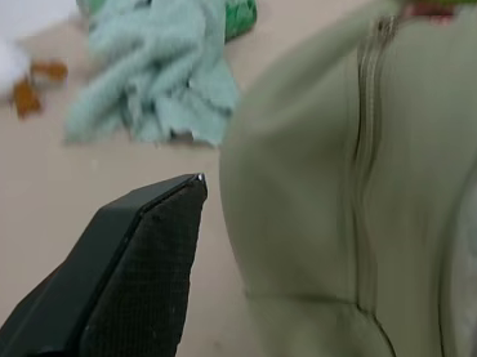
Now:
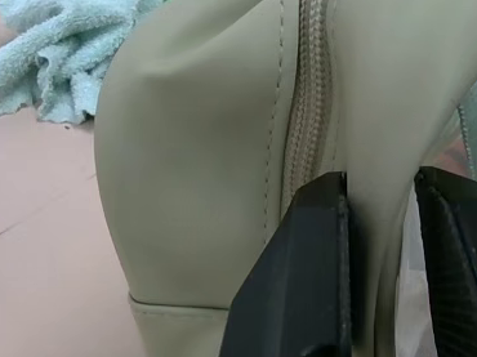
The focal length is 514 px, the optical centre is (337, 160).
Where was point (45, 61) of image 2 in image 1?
[134, 89]
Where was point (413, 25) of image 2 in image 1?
[455, 69]
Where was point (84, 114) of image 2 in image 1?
[170, 133]
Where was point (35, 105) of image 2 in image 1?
[126, 126]
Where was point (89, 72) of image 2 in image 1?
[169, 94]
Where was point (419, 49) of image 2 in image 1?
[461, 88]
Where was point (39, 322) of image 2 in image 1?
hidden
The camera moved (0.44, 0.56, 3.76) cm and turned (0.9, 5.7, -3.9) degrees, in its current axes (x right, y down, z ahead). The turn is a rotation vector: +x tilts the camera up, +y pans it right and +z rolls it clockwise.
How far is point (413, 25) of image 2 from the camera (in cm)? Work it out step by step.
In image 1: (455, 69)
Lens distortion: small
Corrected for the turn = (455, 69) rotated by (-0.9, -5.7, 3.9) degrees = (407, 85)
Shift in y = 85 - 25 = 60 px
Pixels from centre = 85 - 160 = -75 px
Depth = (focal length · move down - pixels from centre · move ahead) / shift = (514 · 0.56 - (-75) · 3.76) / 60 = (287.84 - (-282)) / 60 = 569.84 / 60 = 9.5 cm
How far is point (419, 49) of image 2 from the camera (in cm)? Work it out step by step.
In image 1: (461, 88)
Lens distortion: small
Corrected for the turn = (461, 88) rotated by (-0.9, -5.7, 3.9) degrees = (412, 104)
Shift in y = 104 - 49 = 55 px
Pixels from centre = 104 - 160 = -56 px
Depth = (focal length · move down - pixels from centre · move ahead) / shift = (514 · 0.56 - (-56) · 3.76) / 55 = (287.84 - (-210.56)) / 55 = 498.4 / 55 = 9.1 cm
